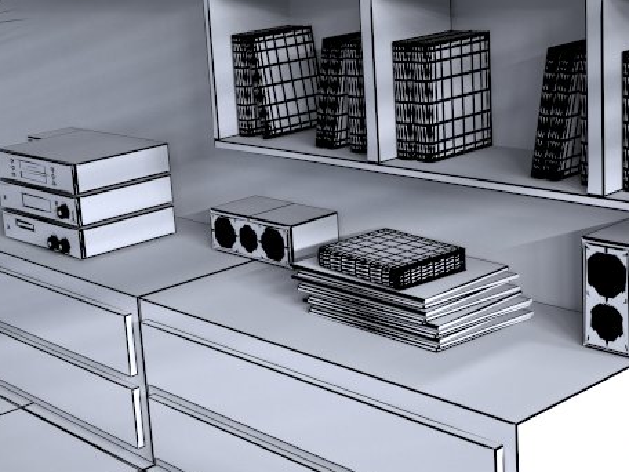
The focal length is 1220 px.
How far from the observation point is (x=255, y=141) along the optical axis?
3.00 meters

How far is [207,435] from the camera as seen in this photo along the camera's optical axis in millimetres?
2863

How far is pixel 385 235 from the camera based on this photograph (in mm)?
2825

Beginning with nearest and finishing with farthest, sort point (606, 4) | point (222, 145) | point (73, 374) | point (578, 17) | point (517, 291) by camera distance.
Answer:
point (606, 4) < point (578, 17) < point (517, 291) < point (222, 145) < point (73, 374)

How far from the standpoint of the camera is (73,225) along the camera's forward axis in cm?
330

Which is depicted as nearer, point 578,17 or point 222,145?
point 578,17

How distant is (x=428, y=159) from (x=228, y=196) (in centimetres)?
102

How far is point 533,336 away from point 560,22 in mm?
652

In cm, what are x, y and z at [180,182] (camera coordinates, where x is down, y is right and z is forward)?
(-16, -41, 369)

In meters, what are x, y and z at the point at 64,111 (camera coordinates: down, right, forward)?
(-0.43, -0.85, 4.08)

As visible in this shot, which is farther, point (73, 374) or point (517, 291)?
point (73, 374)

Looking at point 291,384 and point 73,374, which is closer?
point 291,384

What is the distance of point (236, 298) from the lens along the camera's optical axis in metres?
2.94

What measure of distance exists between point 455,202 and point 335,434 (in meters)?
0.69

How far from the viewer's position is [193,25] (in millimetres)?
3467

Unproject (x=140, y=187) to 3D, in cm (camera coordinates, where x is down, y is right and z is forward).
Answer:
(-14, -49, 340)

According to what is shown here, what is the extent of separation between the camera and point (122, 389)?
10.2ft

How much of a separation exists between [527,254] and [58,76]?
1.93 metres

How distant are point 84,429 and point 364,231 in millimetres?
955

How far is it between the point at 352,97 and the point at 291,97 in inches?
13.1

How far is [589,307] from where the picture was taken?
8.17 ft

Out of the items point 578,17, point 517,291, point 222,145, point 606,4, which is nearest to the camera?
point 606,4

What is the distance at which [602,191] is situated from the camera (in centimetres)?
228
